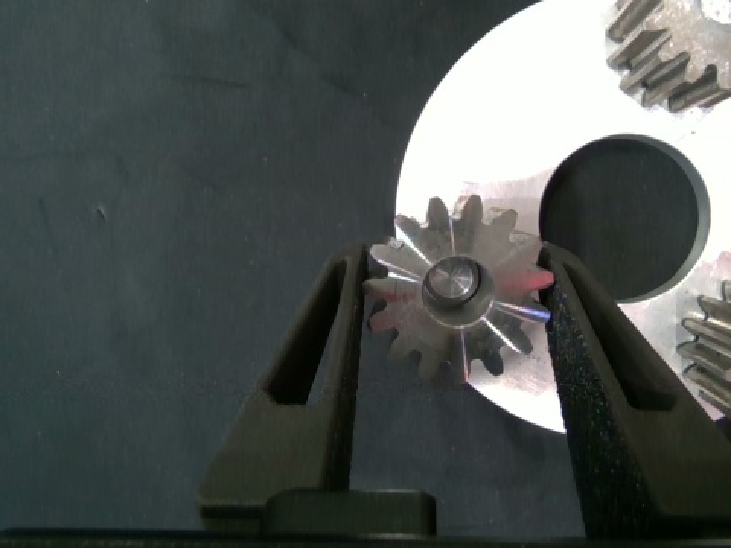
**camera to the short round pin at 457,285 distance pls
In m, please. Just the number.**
0.113

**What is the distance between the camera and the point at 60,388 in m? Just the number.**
0.184

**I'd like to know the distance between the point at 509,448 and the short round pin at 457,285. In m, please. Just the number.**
0.083

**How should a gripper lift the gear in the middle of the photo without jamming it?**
Grip it evenly from opposite sides and raise it straight up, keeping it level.

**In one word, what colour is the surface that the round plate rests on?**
Black

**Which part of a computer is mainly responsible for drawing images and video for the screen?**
The graphics processor (GPU)

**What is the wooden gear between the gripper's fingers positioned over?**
The gear is metal, not wooden; it's around a round pin.

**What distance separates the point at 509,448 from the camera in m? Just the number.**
0.166

